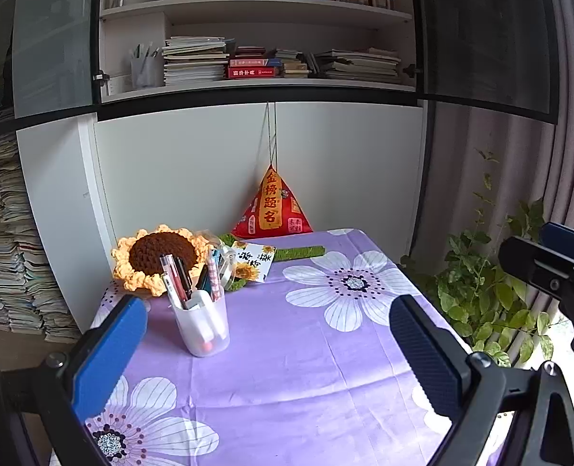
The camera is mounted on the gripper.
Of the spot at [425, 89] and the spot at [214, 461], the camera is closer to the spot at [214, 461].
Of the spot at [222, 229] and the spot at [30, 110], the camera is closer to the spot at [30, 110].
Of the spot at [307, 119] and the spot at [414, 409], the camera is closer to the spot at [414, 409].
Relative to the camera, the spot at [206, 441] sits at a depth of 10.2 inches.
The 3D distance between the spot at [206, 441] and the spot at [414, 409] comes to 9.7 inches.
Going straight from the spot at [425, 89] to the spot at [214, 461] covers 43.1 inches.
